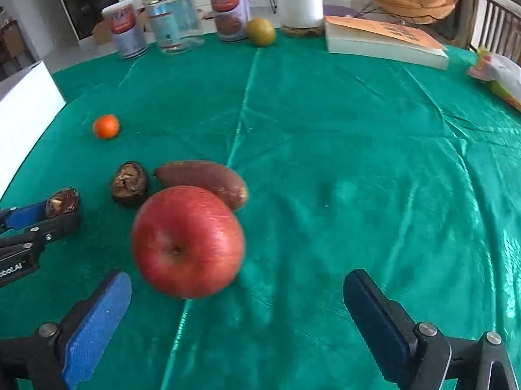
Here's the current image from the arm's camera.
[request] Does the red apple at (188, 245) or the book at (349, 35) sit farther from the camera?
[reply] book
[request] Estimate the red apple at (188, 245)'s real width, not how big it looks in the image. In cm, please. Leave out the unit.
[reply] 6.2
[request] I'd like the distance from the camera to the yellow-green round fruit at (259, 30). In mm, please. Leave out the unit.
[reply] 367
